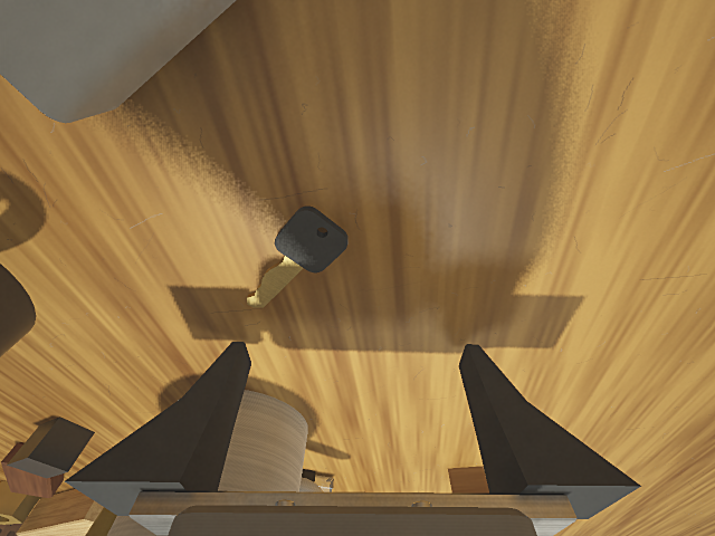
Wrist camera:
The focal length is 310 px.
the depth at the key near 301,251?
approximately 11 centimeters

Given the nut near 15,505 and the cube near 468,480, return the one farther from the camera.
the nut

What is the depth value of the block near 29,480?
approximately 22 centimeters

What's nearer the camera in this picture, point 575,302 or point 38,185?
point 38,185

